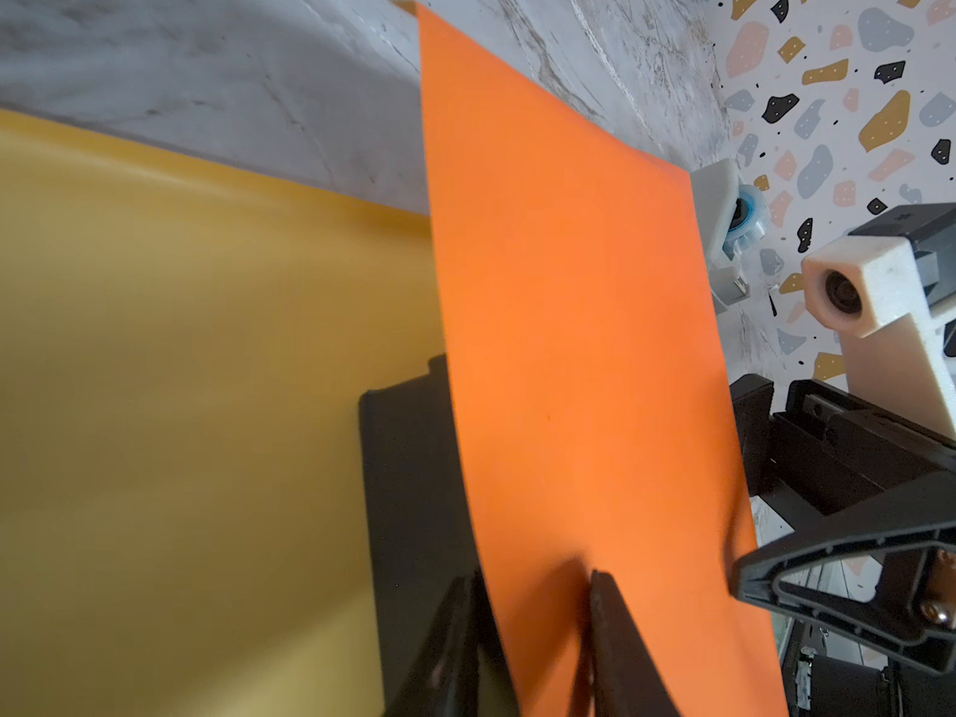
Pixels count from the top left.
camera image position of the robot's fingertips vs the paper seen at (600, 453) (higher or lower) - lower
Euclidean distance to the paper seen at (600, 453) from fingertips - 34 millimetres
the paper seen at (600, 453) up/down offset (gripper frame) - up 26 millimetres
